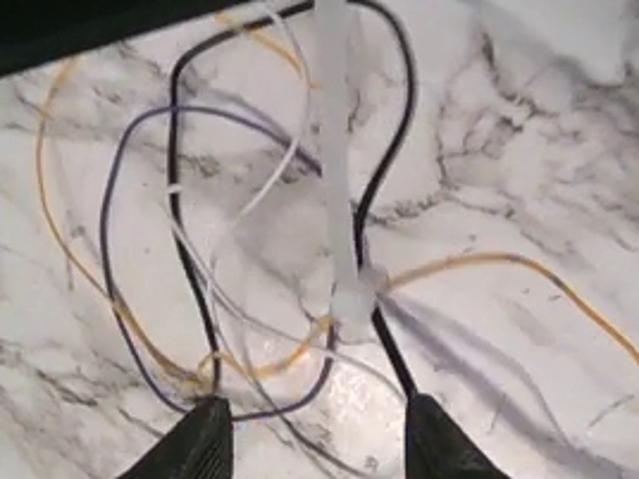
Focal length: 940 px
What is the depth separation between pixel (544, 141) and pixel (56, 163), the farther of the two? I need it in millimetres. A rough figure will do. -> That's about 86 millimeters.
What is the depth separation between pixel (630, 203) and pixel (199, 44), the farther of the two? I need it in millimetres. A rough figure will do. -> That's about 61 millimeters.
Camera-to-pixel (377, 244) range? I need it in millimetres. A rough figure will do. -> Roughly 281 millimeters.
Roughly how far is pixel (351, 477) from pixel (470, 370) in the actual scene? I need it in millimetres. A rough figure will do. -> Somewhere around 55 millimeters.
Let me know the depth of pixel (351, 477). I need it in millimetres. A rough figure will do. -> Pixel (351, 477) sits about 291 millimeters away.
